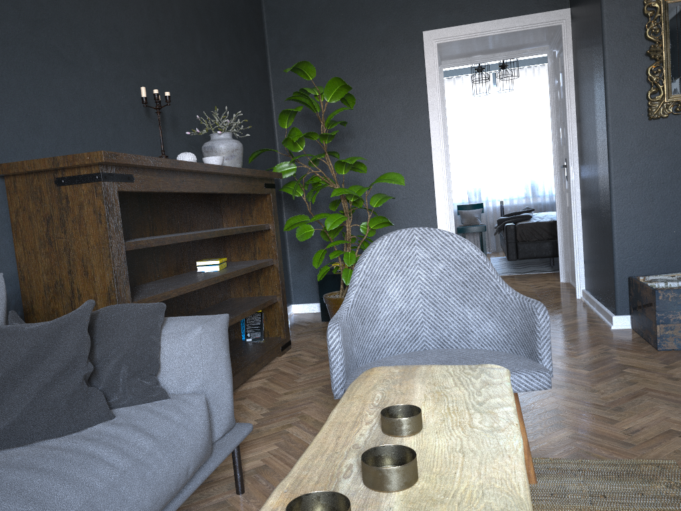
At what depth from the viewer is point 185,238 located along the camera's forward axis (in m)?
2.71

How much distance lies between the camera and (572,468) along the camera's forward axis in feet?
6.19

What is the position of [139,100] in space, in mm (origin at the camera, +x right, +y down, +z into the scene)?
(-1067, -873, 3137)

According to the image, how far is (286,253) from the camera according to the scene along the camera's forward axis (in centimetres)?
533

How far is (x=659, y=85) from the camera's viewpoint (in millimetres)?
3462

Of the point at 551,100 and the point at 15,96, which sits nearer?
the point at 15,96

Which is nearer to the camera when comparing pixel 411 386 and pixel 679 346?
pixel 411 386

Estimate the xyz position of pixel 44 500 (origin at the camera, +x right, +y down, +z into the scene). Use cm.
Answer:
(-57, 45, 114)

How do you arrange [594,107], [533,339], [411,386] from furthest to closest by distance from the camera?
[594,107] > [533,339] > [411,386]

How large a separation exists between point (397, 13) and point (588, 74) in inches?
66.1

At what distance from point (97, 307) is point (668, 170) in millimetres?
3254

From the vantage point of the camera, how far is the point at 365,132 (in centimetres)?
505

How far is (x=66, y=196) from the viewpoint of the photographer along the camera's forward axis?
2.12 metres

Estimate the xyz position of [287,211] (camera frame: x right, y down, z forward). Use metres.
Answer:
(-0.47, -0.48, 5.29)

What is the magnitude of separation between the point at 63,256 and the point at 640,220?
320 cm

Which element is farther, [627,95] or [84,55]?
[627,95]

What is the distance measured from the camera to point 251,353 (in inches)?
139

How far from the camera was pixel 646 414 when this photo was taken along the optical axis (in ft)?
7.47

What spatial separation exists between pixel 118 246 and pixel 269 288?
5.96 feet

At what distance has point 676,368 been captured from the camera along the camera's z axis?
2.81 metres

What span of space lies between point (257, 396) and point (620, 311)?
7.58 ft

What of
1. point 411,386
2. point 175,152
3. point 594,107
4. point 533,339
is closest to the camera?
point 411,386

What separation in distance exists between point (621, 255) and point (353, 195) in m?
1.74
